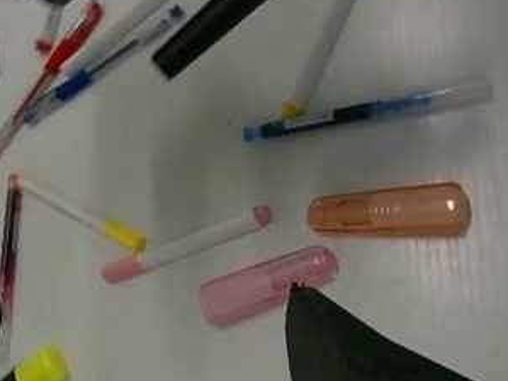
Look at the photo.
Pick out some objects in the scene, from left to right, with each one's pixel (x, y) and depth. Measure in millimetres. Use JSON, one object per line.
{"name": "blue pen", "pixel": [53, 101], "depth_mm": 505}
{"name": "yellow white marker", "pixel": [121, 233], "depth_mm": 450}
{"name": "pink transparent highlighter", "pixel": [228, 300], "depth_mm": 397}
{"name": "white marker", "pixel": [254, 220], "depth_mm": 403}
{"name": "orange transparent highlighter", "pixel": [430, 210], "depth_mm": 348}
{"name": "blue pen", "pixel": [461, 94], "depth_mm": 359}

